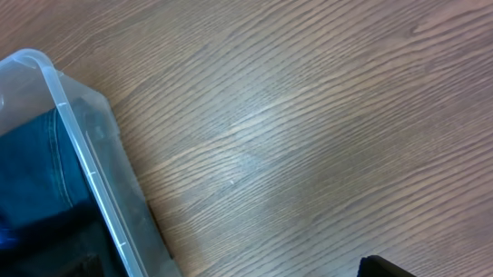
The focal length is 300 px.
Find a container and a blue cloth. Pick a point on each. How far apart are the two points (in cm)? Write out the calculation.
Container: at (21, 87), depth ~ 35.6 cm
Blue cloth: at (27, 172), depth ~ 38.1 cm
Gap across the image ~ 10.4 cm
Depth gap = 38.1 - 35.6 = 2.5 cm
Straight-line distance = sqrt(gap across the image**2 + depth gap**2) = sqrt(10.4**2 + 2.5**2) = 10.7 cm
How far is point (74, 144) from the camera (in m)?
0.31
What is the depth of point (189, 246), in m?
0.43
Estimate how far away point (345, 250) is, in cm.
40.3
